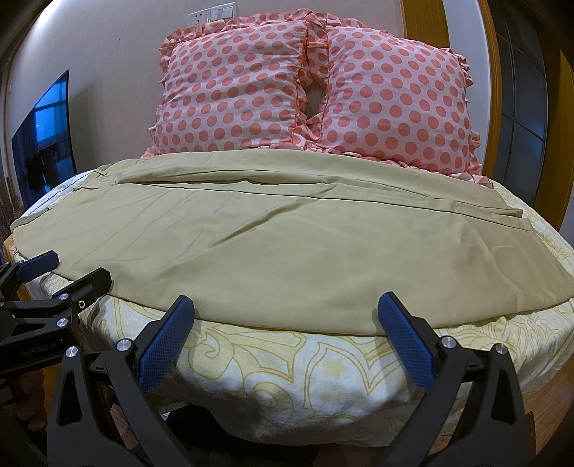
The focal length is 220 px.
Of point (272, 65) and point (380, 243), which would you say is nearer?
point (380, 243)

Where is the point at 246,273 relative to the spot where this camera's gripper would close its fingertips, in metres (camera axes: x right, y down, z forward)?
(-0.027, -0.012, 0.010)

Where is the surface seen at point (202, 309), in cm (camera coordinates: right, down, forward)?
(-4.7, 4.2, 11.3)

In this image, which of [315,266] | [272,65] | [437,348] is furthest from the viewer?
[272,65]

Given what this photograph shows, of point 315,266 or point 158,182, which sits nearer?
point 315,266

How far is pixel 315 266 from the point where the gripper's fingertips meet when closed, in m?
0.03

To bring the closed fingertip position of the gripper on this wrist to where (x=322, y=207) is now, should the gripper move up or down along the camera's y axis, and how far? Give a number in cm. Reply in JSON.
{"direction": "up", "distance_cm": 6.4}

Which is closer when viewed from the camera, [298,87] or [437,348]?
[437,348]

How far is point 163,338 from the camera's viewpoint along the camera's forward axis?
7.2 centimetres

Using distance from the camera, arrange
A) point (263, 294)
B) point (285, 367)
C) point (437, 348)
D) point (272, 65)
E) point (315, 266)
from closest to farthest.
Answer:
point (437, 348), point (285, 367), point (263, 294), point (315, 266), point (272, 65)

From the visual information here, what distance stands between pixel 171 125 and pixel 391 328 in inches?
24.88

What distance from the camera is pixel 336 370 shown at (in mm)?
86

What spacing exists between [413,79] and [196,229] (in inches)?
20.66

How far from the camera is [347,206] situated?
0.22 meters

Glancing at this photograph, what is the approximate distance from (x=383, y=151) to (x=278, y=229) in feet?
1.19

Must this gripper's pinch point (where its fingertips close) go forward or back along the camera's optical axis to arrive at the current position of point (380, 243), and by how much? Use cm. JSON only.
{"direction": "forward", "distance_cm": 3.7}

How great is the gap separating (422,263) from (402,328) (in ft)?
0.27

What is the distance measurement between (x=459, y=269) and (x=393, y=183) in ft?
0.60

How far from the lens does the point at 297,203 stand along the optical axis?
0.751ft

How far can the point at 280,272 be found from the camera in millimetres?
140

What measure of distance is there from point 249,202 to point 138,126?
2.452ft

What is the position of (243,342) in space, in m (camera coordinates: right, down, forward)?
(-0.021, 0.053, 0.099)

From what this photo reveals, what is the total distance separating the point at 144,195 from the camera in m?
0.27

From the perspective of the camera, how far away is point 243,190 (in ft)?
0.85

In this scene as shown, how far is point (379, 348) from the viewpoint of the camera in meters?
0.09

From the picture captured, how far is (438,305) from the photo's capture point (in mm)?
110

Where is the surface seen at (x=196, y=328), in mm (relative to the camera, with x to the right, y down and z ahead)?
(-48, 50, 103)
